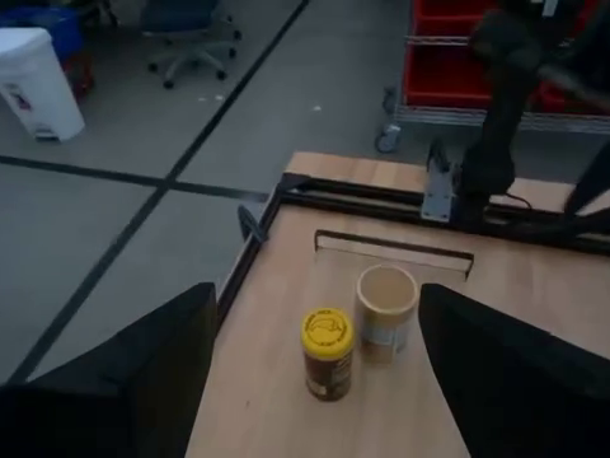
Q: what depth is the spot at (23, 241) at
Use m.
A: It's roughly 1.96 m from the lens.
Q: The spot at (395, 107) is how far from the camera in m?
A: 2.42 m, roughly.
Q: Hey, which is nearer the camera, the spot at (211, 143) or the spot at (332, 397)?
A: The spot at (332, 397) is closer.
